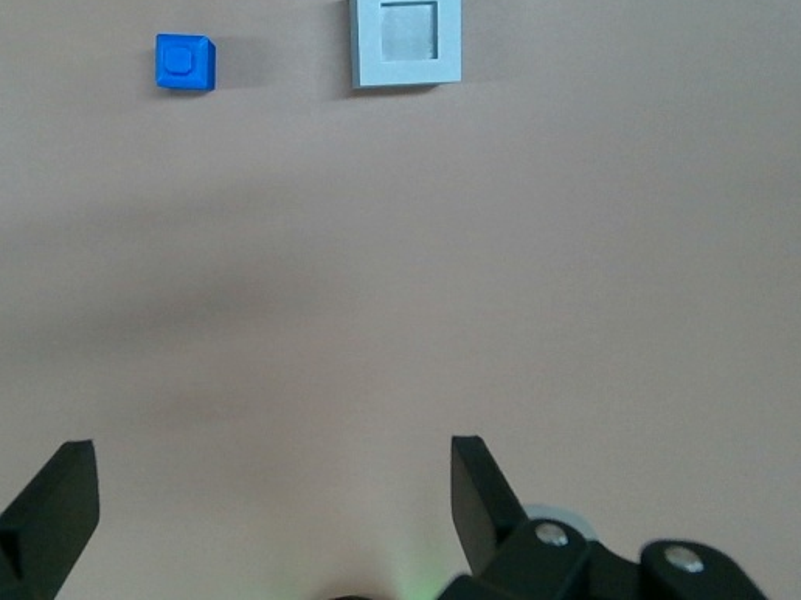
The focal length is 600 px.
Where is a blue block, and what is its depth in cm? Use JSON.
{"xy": [183, 56], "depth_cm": 51.8}
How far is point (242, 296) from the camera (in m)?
0.644
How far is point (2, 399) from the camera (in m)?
0.660
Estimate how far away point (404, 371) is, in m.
0.665
